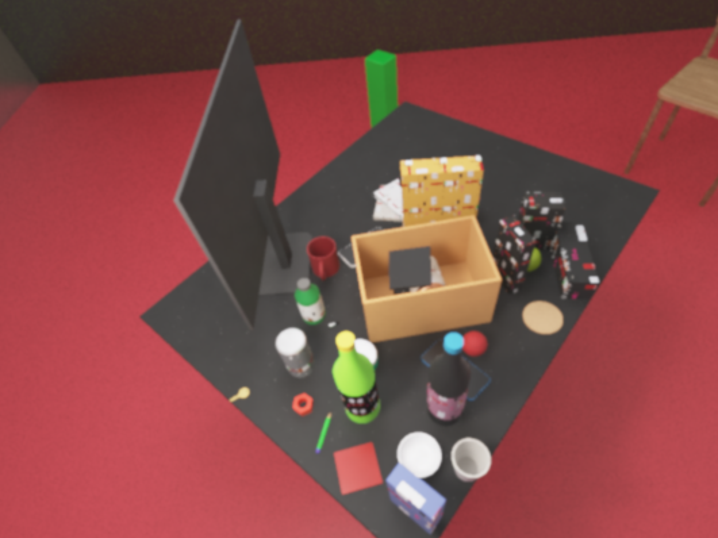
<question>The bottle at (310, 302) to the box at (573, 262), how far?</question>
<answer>0.65m</answer>
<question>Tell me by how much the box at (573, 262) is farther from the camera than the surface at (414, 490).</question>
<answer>0.36m</answer>
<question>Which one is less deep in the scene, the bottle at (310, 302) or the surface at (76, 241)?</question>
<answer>the bottle at (310, 302)</answer>
